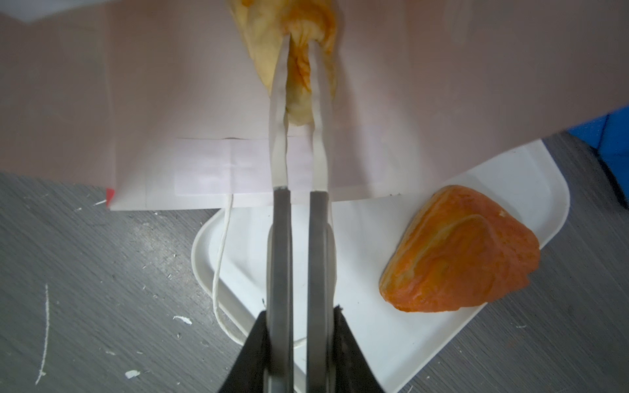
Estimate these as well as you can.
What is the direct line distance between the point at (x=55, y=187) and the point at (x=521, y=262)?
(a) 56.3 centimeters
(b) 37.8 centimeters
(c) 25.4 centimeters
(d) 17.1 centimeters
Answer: b
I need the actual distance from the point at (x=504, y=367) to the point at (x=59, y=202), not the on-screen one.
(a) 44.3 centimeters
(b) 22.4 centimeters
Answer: a
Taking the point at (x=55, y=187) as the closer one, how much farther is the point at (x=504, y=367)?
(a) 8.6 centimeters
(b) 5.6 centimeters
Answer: b
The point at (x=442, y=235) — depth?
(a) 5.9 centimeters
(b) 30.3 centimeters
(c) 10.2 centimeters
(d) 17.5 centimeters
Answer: d
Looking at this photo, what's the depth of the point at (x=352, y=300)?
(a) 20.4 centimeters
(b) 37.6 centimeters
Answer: a
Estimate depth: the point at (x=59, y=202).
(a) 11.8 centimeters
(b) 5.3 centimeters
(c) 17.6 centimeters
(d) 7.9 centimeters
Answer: c
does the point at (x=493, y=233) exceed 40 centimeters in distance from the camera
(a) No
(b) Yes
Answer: a
